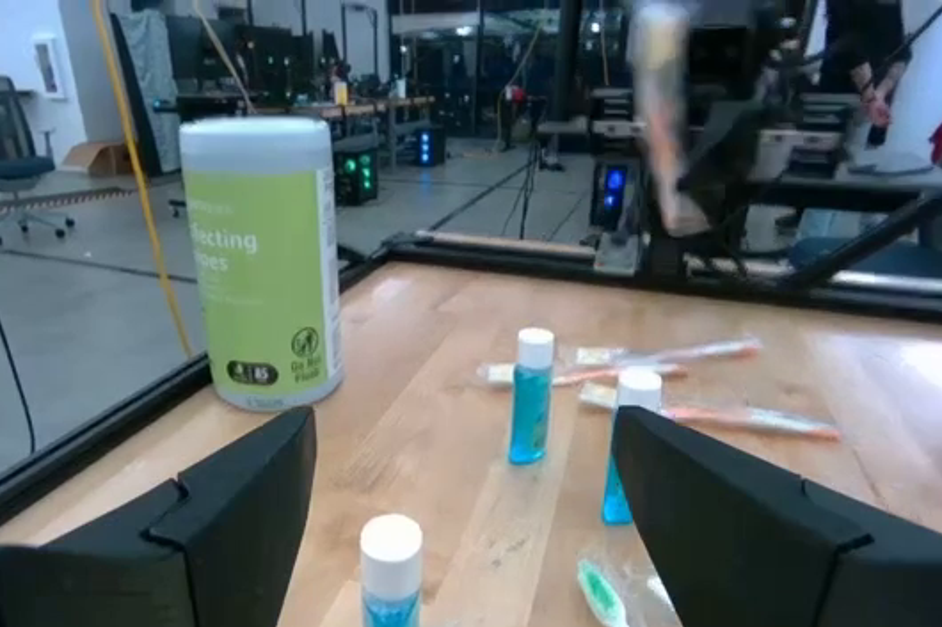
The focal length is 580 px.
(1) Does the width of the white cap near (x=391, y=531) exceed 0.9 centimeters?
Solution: yep
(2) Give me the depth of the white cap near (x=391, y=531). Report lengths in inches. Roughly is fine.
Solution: 8 inches
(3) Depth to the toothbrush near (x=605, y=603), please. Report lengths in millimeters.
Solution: 275 millimeters
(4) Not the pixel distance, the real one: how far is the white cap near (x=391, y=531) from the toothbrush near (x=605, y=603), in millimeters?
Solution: 135 millimeters
